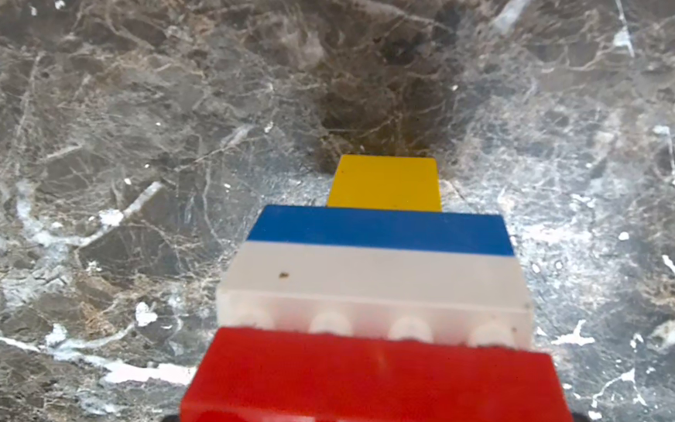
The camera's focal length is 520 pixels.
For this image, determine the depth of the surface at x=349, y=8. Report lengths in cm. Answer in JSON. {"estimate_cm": 15.5}
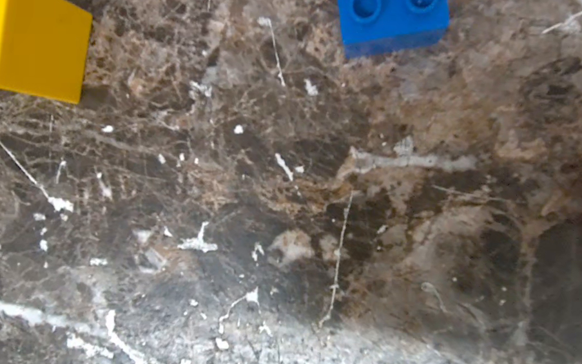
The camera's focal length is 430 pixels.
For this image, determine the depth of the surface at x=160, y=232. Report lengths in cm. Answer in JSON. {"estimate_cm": 16.4}
